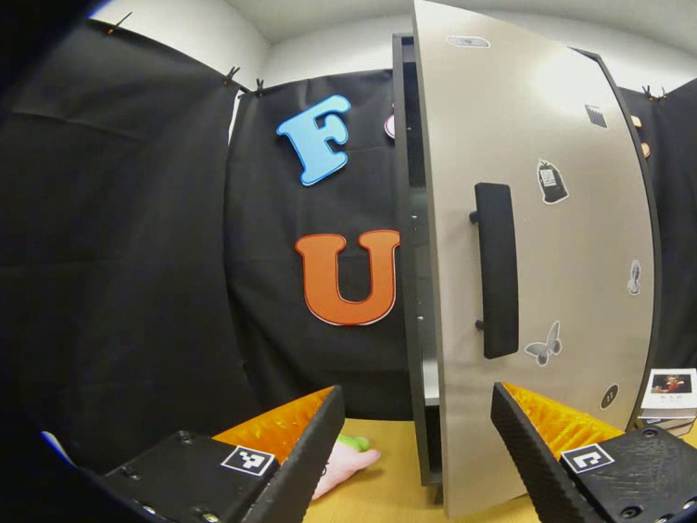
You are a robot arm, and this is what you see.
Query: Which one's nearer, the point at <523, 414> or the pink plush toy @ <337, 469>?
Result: The point at <523, 414>, it seems.
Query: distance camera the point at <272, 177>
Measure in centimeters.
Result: Close to 95.1 cm.
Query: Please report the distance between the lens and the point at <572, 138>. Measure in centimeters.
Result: The depth is 27.3 cm.
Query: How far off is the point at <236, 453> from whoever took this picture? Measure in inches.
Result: It's about 2.9 in away.
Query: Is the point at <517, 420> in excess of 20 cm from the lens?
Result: no
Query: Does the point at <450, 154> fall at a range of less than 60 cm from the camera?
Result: yes
